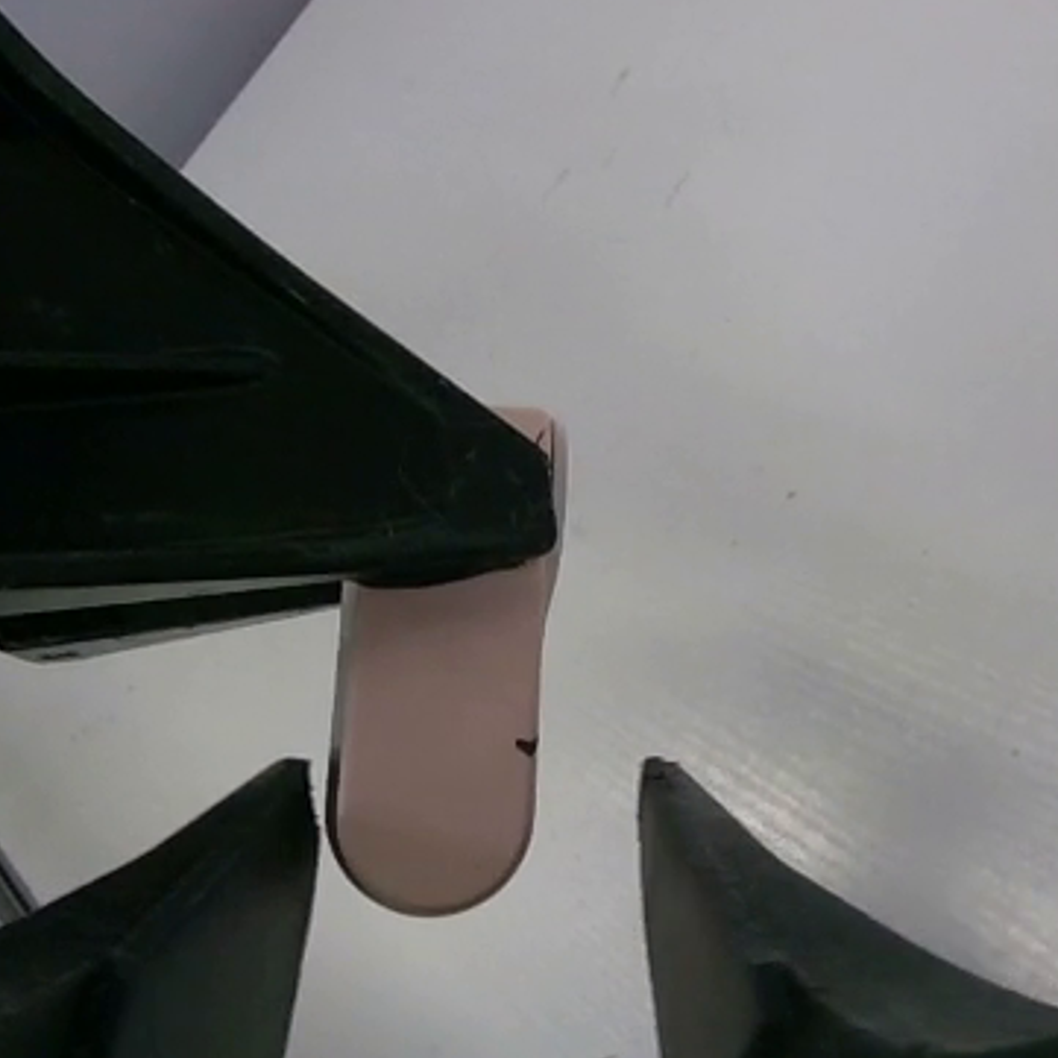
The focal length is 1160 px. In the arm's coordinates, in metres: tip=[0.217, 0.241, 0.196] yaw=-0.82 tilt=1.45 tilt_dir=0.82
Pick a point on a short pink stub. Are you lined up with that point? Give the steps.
Short pink stub: pixel (438, 716)
Going straight down, the gripper lands at: (473, 789)
Error right in the picture ≈ 0.009 m, after correcting for the viewing angle (in raw pixels, the point is left of the landing spot)
Error up in the picture ≈ -0.002 m
Picture right, in the arm's axes = (cos(yaw), sin(yaw)) = (cos(-0.82), sin(-0.82)) = (0.682, -0.731)
Picture up, in the arm's axes = (-sin(yaw), cos(yaw)) = (0.731, 0.682)
Move = error right * picture right + error up * picture up = 0.009 * (0.682, -0.731) + (-0.002) * (0.731, 0.682) = (0.005, -0.008) m
New position = tip + move = (0.217, 0.241) + (0.005, -0.008) = (0.222, 0.233) m
Length of the move = sqrt(0.005^2 + (-0.008)^2) = 0.009 m
Lined up (within 0.02 m)? 0.009 < 0.02, so yes
